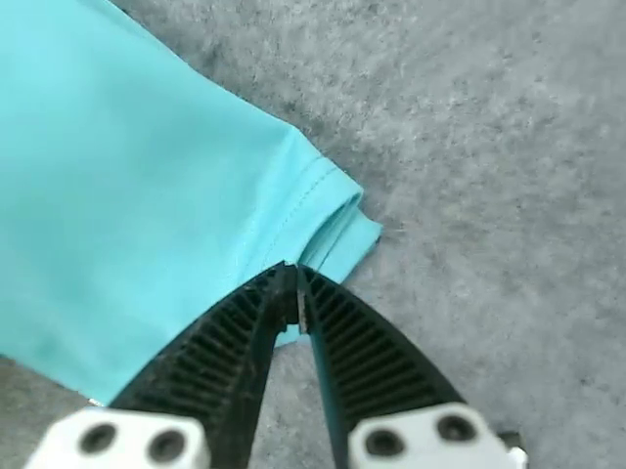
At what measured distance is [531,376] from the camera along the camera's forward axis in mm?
216

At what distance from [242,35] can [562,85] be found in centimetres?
12.3

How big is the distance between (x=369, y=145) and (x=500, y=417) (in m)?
0.155

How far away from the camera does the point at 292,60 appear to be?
16.6 centimetres

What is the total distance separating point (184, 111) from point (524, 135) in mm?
134

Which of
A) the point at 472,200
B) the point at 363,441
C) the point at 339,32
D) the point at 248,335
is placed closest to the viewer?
the point at 363,441

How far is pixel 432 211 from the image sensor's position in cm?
18.7

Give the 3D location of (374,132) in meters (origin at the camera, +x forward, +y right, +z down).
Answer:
(0.175, 0.026, -0.038)

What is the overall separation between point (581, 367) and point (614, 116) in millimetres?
119

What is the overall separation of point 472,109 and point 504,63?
0.019m

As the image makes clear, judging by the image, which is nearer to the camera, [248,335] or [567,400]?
[248,335]

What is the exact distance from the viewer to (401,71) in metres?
0.167

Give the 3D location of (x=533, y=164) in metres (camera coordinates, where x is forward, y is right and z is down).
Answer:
(0.180, 0.091, -0.026)

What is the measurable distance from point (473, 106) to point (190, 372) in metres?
0.142

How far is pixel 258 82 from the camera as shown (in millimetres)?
169

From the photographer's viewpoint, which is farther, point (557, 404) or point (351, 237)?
point (557, 404)

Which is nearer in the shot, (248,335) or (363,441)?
(363,441)

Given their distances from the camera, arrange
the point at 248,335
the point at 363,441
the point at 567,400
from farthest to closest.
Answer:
the point at 567,400 → the point at 248,335 → the point at 363,441

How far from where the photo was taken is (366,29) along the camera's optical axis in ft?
0.533

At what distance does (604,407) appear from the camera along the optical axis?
224 mm

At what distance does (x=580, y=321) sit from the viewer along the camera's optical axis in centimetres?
20.6

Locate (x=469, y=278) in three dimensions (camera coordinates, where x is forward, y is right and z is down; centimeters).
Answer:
(19.7, 7.2, 2.3)

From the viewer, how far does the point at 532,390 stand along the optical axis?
0.219 meters
